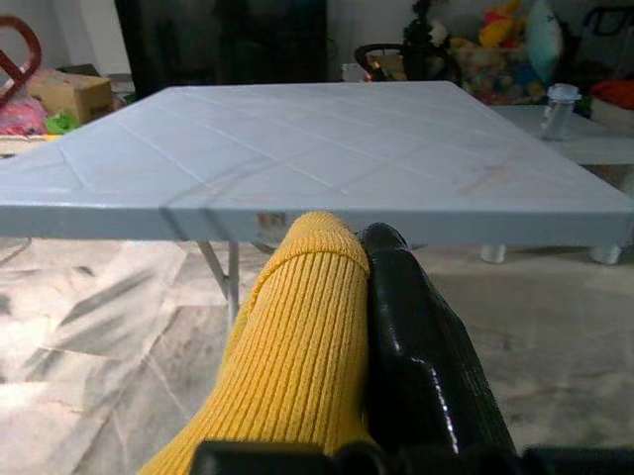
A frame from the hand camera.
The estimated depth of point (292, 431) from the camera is 61 mm.
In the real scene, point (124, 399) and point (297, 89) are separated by 893 mm, point to point.
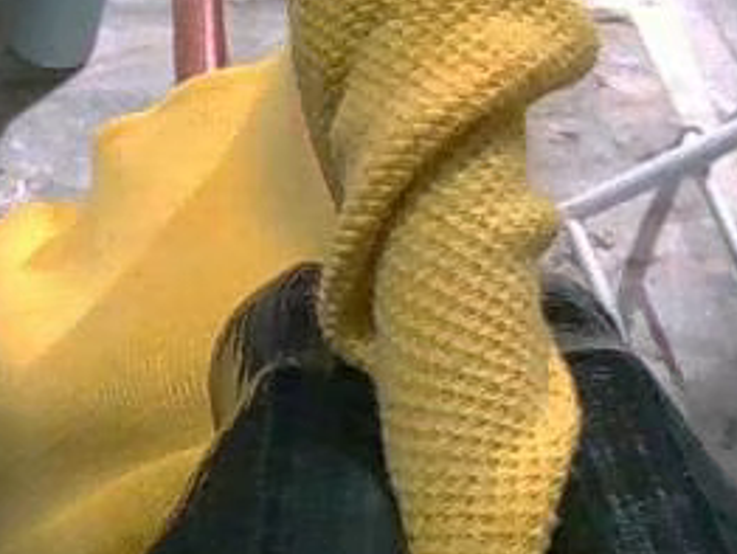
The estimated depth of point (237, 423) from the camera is 67 mm.
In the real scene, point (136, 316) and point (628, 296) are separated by 1168 mm, point to point.
